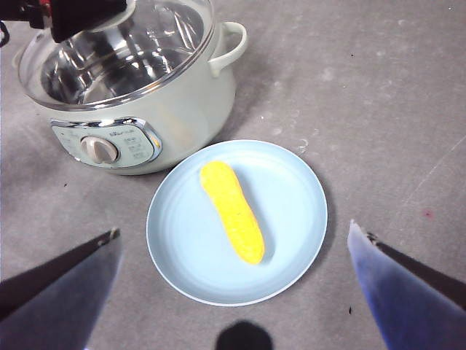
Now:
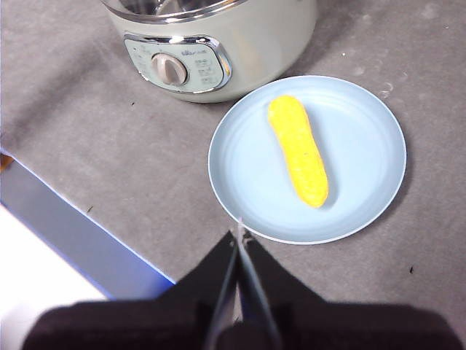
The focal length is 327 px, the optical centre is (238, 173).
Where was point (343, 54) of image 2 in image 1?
[262, 117]
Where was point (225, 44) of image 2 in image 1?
[152, 122]
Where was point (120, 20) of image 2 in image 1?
[46, 109]
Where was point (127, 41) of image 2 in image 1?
[54, 128]
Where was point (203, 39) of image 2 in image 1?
[130, 120]
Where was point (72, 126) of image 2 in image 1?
[0, 216]
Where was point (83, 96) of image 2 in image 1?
[11, 183]
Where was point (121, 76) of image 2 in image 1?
[52, 159]
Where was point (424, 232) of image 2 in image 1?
[355, 271]
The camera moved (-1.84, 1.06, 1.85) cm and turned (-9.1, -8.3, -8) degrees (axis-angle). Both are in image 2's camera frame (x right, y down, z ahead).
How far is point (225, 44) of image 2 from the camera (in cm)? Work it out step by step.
Same point in image 1: (152, 122)
Lens distortion: small
With the camera's turn undone = (152, 122) rotated by (9.1, 8.3, 8) degrees = (210, 61)
Parallax in y = 61 - 44 = 17 px
Pixels from centre = 61 - 173 = -112 px
Depth = (focal length * move down - pixels from centre * move ahead) / parallax = (327 * 1.06 - (-112) * 1.85) / 17 = (346.62 - (-207.2)) / 17 = 553.82 / 17 = 32.6 cm
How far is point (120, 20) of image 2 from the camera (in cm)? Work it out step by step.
Same point in image 1: (46, 109)
Lens distortion: small
With the camera's turn undone = (46, 109) rotated by (9.1, 8.3, 8) degrees = (111, 37)
Parallax in y = 37 - 20 = 17 px
Pixels from centre = 37 - 173 = -136 px
Depth = (focal length * move down - pixels from centre * move ahead) / parallax = (327 * 1.06 - (-136) * 1.85) / 17 = (346.62 - (-251.6)) / 17 = 598.22 / 17 = 35.2 cm
